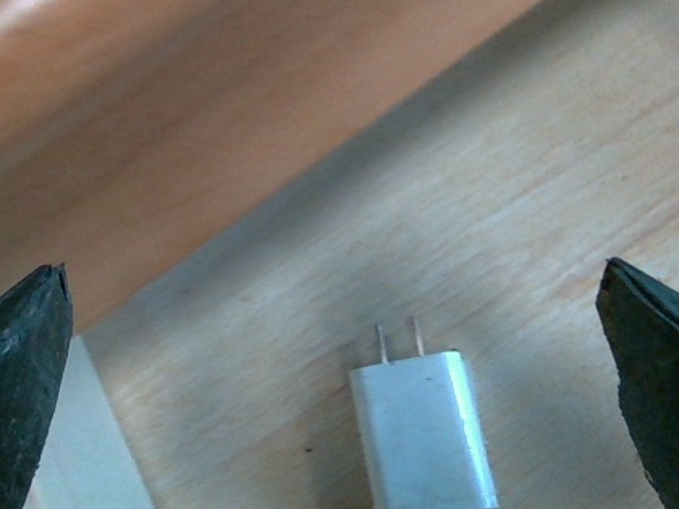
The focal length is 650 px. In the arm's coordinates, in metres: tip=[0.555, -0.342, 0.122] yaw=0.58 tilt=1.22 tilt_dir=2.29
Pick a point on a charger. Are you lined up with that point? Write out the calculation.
Charger: pixel (422, 438)
Spot straight below the gripper: (425, 485)
Gap right in the image ≈ 0.001 m
Gap up in the image ≈ 0.012 m
Image right, in the arm's axes = (cos(yaw), sin(yaw)) = (cos(0.58), sin(0.58)) = (0.836, 0.548)
Image up, in the arm's axes = (-sin(yaw), cos(yaw)) = (-0.548, 0.836)
Move = gap right * image right + gap up * image up = 0.001 * (0.836, 0.548) + 0.012 * (-0.548, 0.836) = (-0.006, 0.011) m
New position = tip + move = (0.555, -0.342) + (-0.006, 0.011) = (0.549, -0.331) m
Distance to move = sqrt((-0.006)^2 + 0.011^2) = 0.013 m
Lined up (within 0.02 m)? 0.013 < 0.02, so yes
